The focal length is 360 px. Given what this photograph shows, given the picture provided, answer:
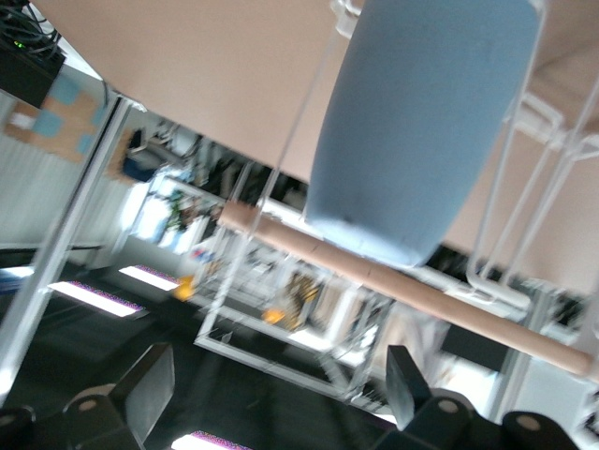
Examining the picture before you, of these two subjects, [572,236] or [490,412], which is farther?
[490,412]

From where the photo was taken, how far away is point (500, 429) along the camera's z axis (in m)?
0.100

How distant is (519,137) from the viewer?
33.0 cm

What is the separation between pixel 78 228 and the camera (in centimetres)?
86.1

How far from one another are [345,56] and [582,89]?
17.1 cm

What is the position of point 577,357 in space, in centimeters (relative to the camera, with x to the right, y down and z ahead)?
(15.8, 7.4, 20.8)

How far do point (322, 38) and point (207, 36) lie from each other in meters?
0.151

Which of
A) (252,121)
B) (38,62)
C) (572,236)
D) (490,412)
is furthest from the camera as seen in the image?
(490,412)

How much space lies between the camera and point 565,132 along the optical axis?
29.2 centimetres

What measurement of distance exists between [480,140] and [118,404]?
182 mm

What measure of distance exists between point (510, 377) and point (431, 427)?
1.181 meters

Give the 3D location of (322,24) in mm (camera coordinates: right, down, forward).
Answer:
(16, -165, 292)

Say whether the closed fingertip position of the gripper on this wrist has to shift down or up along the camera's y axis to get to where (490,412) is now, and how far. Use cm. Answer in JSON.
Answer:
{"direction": "down", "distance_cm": 48.6}

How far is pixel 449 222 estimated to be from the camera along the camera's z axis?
0.186 meters

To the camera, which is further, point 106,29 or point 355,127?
point 106,29

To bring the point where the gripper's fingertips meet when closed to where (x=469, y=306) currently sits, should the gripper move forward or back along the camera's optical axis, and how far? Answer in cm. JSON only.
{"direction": "forward", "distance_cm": 4.1}

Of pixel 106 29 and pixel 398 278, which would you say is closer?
pixel 398 278

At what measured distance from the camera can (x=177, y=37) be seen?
420 mm

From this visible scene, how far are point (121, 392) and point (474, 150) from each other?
177 millimetres

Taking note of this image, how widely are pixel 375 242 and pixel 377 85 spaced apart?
74 millimetres

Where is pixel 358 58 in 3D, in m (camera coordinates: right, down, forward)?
(0.029, -0.087, 0.184)

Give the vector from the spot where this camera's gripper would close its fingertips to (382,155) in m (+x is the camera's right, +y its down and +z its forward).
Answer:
(0.047, -0.096, 0.004)

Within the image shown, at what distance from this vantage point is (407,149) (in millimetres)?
166

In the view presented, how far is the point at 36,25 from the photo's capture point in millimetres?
595

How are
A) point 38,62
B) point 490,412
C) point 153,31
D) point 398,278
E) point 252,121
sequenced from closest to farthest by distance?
point 398,278, point 153,31, point 252,121, point 38,62, point 490,412

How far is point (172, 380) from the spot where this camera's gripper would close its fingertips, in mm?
46

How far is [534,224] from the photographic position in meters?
0.316
